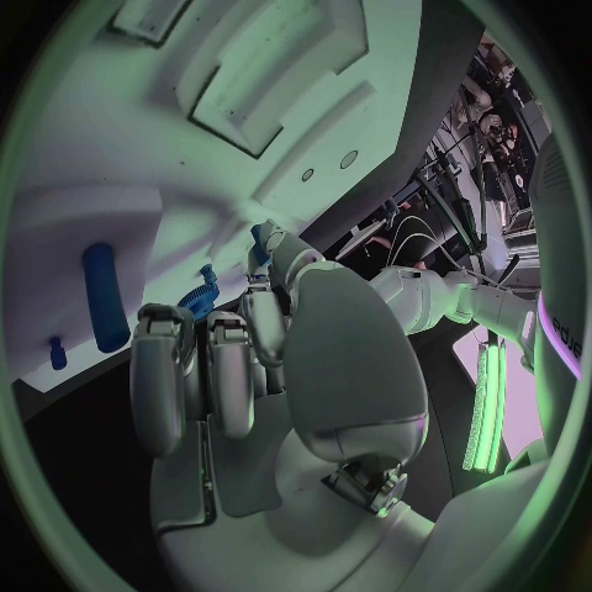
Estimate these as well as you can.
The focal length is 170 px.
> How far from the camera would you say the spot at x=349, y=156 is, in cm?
13.2 cm
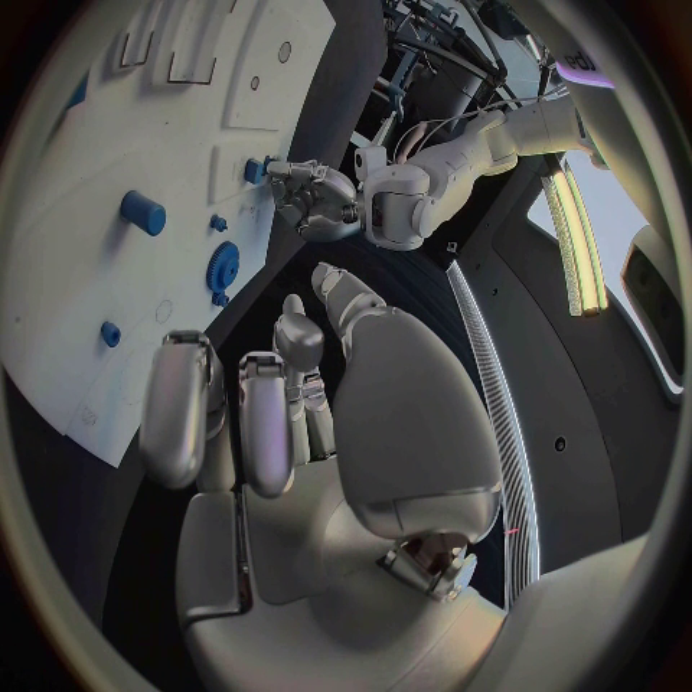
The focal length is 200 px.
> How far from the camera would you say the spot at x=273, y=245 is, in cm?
43.7 cm
